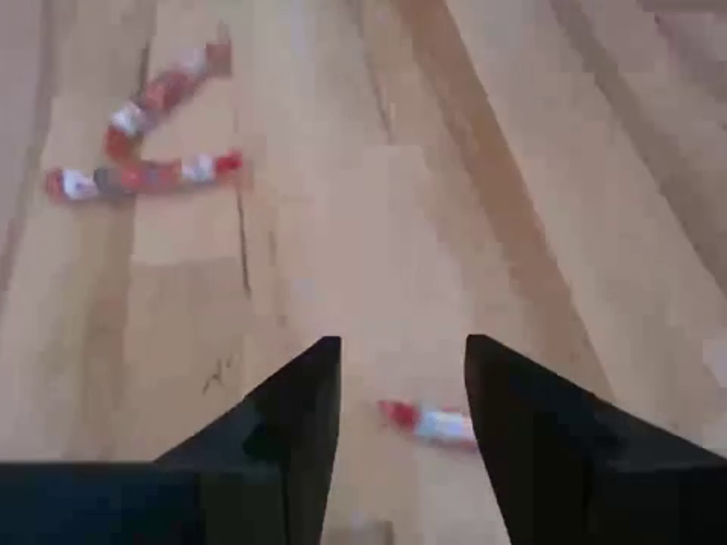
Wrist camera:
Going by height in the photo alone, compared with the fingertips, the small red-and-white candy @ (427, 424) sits lower.
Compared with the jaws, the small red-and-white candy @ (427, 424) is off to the right.
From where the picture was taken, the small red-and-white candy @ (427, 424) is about 167 millimetres away.
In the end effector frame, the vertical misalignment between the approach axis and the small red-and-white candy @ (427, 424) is 51 millimetres down.
